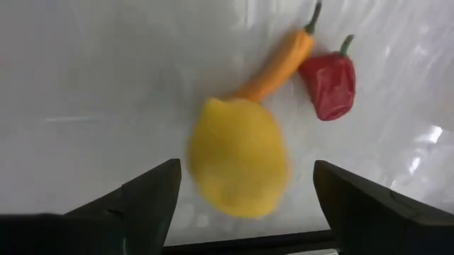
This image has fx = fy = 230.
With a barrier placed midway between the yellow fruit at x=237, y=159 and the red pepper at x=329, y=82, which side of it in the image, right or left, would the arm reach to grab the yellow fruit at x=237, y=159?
left
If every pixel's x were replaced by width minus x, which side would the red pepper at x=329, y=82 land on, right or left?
left
